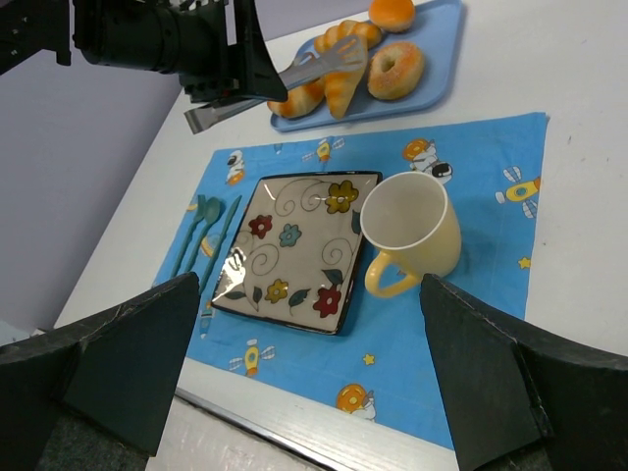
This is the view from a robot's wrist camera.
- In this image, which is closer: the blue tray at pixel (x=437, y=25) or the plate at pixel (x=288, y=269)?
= plate
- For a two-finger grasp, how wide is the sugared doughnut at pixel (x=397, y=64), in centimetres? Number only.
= 7.6
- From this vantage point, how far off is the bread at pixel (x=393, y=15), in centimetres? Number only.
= 58.9
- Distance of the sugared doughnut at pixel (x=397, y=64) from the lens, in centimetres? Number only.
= 53.8
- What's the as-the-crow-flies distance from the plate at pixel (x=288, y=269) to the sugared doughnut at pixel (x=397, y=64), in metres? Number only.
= 0.323
